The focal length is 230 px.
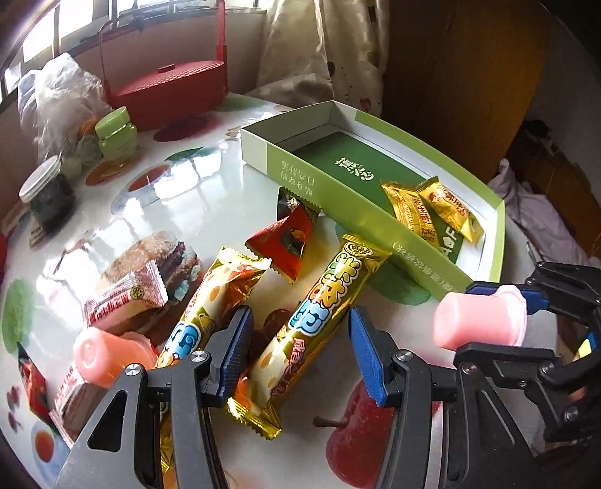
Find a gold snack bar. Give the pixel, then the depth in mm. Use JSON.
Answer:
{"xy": [323, 305], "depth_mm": 112}

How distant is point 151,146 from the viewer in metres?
0.233

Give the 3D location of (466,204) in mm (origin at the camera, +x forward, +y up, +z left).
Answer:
(209, 55, -192)

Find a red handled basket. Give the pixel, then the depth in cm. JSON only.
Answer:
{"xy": [169, 90], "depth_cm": 23.2}

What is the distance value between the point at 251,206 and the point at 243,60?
23.81 inches

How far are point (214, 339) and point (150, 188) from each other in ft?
0.582

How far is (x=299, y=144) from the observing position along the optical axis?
0.765 ft

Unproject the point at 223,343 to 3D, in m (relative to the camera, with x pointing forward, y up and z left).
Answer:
(0.086, -0.037, 0.031)

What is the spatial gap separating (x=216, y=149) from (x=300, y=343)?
221mm

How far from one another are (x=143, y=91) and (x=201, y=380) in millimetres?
362

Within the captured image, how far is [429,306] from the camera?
0.142 m

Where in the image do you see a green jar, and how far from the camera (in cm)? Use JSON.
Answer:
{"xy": [117, 135], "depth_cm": 18.8}

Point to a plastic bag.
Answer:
[60, 98]

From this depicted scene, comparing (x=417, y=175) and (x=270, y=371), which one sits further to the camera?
(x=417, y=175)

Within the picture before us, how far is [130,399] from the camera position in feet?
0.159

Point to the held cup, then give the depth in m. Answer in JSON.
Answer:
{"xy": [481, 320], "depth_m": 0.075}

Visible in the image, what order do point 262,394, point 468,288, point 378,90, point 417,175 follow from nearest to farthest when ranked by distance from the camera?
point 262,394
point 468,288
point 417,175
point 378,90

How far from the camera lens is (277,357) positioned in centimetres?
9.7

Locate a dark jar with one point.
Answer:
[49,196]

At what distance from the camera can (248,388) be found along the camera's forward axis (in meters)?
0.090

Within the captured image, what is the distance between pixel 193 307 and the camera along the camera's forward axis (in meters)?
0.104

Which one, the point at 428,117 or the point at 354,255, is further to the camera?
the point at 428,117

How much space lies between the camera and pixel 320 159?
22.1 centimetres
